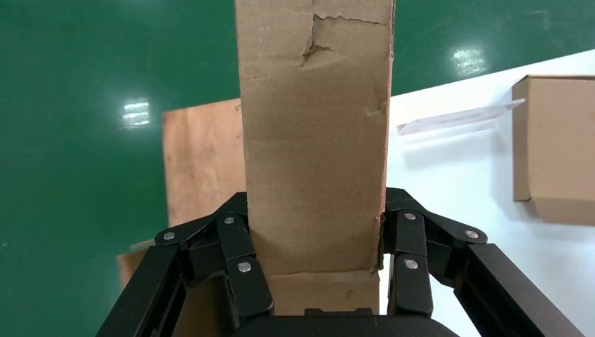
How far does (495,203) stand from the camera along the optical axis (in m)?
0.605

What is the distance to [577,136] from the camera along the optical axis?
571 millimetres

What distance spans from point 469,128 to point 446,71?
17.2cm

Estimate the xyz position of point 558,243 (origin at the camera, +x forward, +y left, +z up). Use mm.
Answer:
(582, -500, -138)

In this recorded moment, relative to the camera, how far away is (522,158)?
59.2 cm

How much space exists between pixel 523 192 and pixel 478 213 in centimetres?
8.9

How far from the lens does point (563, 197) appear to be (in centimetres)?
55.7

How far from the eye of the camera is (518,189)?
23.45 inches

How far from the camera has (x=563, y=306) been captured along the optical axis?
22.19 inches

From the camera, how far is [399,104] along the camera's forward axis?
2.144ft

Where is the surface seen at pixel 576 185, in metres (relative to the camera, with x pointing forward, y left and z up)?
(0.558, -0.512, -0.025)

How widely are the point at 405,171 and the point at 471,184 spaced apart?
13.1cm

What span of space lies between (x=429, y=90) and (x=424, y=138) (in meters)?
0.106

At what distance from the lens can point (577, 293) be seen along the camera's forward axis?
0.565m

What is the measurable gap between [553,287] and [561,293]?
0.015 meters

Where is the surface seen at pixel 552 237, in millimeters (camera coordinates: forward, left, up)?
(585, -492, -127)

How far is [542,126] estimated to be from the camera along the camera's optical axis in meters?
0.581

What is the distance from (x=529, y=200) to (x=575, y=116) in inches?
7.23
